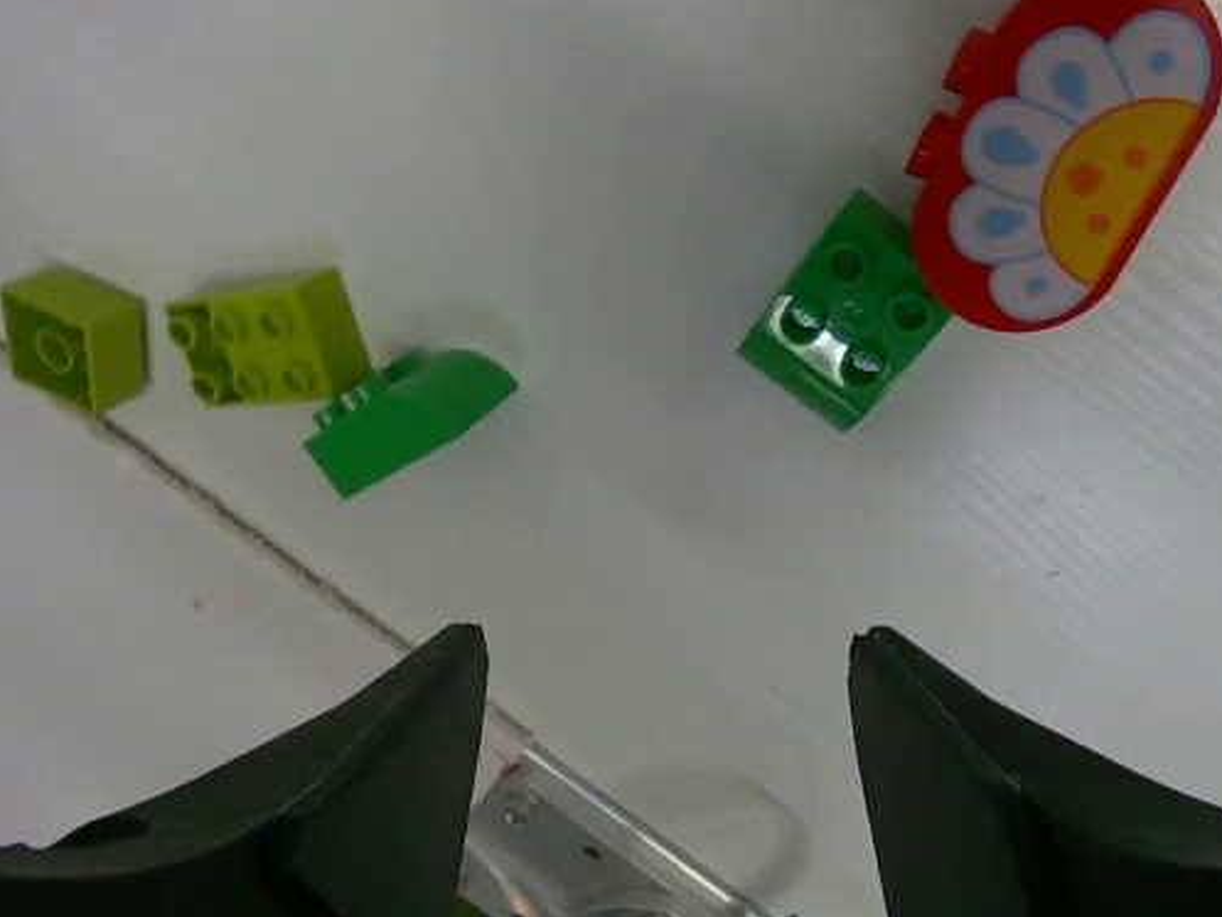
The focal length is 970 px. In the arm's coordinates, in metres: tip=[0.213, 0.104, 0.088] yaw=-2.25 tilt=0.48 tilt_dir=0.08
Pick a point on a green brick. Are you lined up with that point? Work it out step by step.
Green brick: at (854, 315)
Where the gripper would land: (803, 409)
Offset right in the image ≈ 0.011 m
Offset up in the image ≈ 0.027 m
Image right, in the arm's axes = (cos(yaw), sin(yaw)) = (cos(-2.25), sin(-2.25)) = (-0.628, -0.778)
Image up, in the arm's axes = (-sin(yaw), cos(yaw)) = (0.778, -0.628)
Move = offset right × image right + offset up × image up = 0.011 × (-0.628, -0.778) + 0.027 × (0.778, -0.628) = (0.014, -0.026) m
Goal = tip + move = (0.213, 0.104) + (0.014, -0.026) = (0.227, 0.078) m
Length of the move = √(0.014² + (-0.026)²) = 0.030 m
Lined up (within 0.02 m)? 0.030 ≥ 0.02, so no
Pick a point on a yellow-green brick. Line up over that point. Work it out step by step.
Yellow-green brick: at (276, 340)
Where the gripper would land: (803, 409)
Offset right in the image ≈ -0.139 m
Offset up in the image ≈ 0.005 m
Image right, in the arm's axes = (cos(yaw), sin(yaw)) = (cos(-2.25), sin(-2.25)) = (-0.628, -0.778)
Image up, in the arm's axes = (-sin(yaw), cos(yaw)) = (0.778, -0.628)
Move = offset right × image right + offset up × image up = -0.139 × (-0.628, -0.778) + 0.005 × (0.778, -0.628) = (0.091, 0.105) m
Goal = tip + move = (0.213, 0.104) + (0.091, 0.105) = (0.304, 0.209) m
Length of the move = √(0.091² + 0.105²) = 0.139 m
Lined up before moving (within 0.02 m)? 0.139 ≥ 0.02, so no
